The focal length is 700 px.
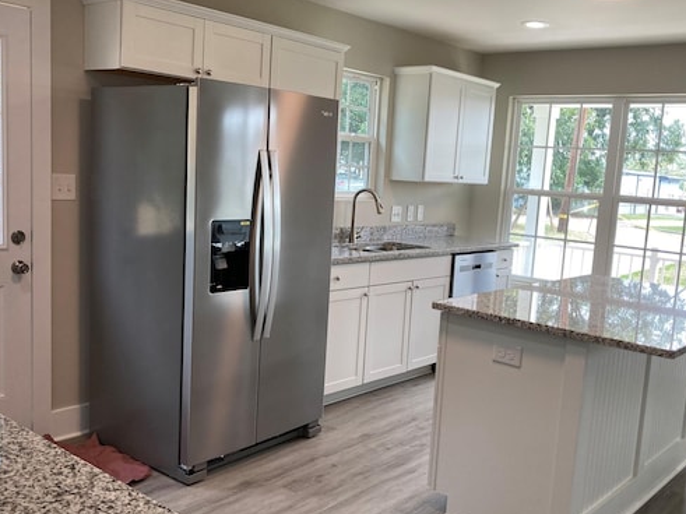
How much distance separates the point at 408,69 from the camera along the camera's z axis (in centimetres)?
489

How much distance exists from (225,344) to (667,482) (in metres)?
2.16

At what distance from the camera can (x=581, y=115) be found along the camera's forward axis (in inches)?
210

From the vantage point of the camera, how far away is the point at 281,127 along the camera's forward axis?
314 cm

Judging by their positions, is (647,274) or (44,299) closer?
(44,299)

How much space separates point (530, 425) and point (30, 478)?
185cm

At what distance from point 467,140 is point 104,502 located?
4566 mm

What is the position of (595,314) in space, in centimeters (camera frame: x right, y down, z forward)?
(95, 22, 258)

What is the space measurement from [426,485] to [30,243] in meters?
2.09

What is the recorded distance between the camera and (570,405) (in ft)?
7.84

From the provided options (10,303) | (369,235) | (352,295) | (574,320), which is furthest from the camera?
(369,235)

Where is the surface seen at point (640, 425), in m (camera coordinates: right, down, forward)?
(1.24, 0.70, 2.86)

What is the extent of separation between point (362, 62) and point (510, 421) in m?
2.92

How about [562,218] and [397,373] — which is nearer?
[397,373]

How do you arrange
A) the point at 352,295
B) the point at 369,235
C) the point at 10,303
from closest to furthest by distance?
the point at 10,303, the point at 352,295, the point at 369,235

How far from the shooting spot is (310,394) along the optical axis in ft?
11.5

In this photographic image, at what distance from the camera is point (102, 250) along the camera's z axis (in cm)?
325

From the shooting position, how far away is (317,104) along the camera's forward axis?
330 centimetres

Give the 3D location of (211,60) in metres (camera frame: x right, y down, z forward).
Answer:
(-0.63, -0.94, 3.42)

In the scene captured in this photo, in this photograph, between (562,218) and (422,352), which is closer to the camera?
(422,352)

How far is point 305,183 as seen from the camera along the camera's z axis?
329cm

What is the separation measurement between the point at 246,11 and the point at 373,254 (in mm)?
1525

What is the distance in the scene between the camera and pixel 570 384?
2.39m
